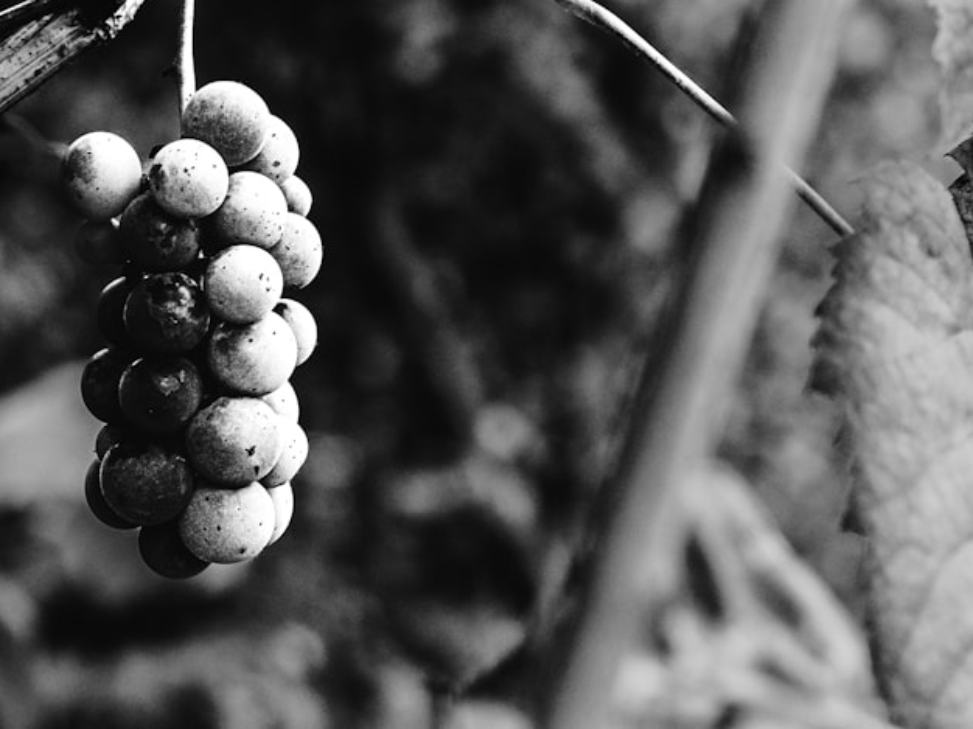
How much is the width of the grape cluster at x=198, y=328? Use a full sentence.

The real width of the grape cluster at x=198, y=328 is roughly 34mm.

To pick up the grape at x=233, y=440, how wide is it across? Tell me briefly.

The estimated width of the grape at x=233, y=440 is 15mm.

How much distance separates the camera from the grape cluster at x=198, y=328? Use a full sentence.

The camera sees the grape cluster at x=198, y=328 at a depth of 337mm.

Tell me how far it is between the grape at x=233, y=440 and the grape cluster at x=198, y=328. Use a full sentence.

The vector from the grape at x=233, y=440 to the grape cluster at x=198, y=328 has a length of 18mm.

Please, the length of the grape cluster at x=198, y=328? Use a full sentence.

In real life, the grape cluster at x=198, y=328 is about 78mm long.

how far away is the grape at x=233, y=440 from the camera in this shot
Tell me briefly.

Measured from the camera, the grape at x=233, y=440 is 337mm away.

